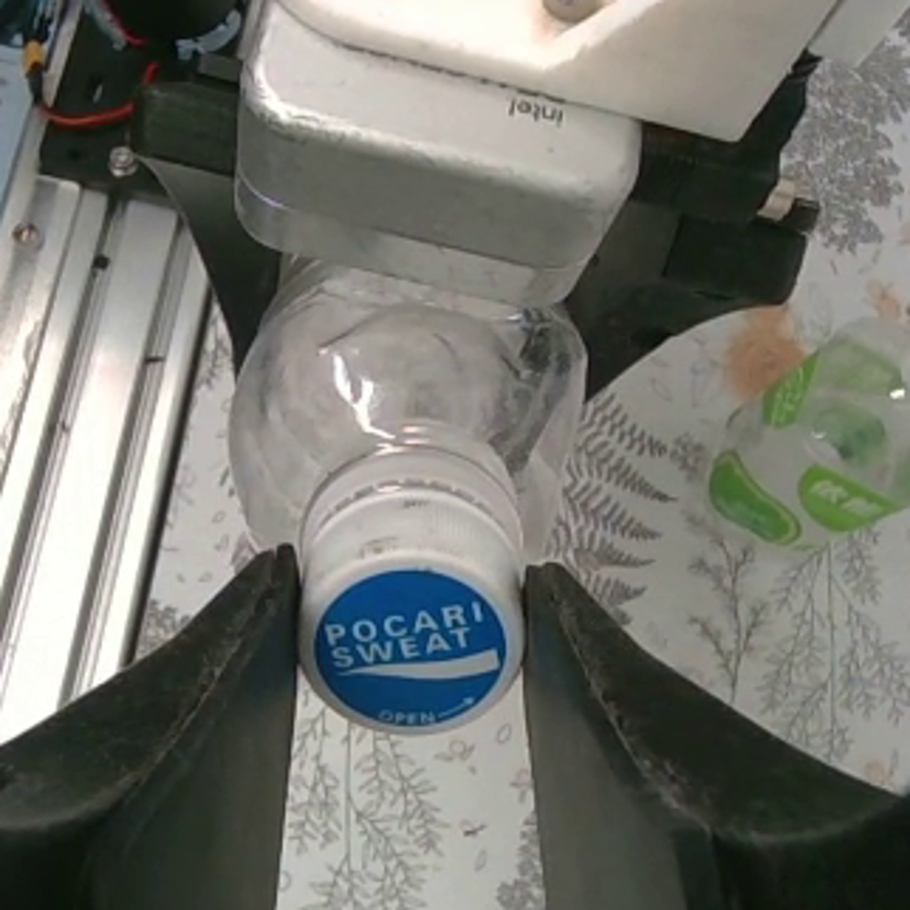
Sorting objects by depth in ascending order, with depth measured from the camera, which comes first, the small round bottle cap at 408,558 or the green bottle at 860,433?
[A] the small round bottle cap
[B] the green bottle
A
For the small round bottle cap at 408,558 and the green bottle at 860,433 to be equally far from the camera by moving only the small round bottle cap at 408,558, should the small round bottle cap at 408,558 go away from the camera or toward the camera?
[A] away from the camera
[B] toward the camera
A
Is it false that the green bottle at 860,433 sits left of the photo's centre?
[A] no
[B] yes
B
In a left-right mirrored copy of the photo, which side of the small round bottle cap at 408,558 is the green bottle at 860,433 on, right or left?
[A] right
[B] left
B
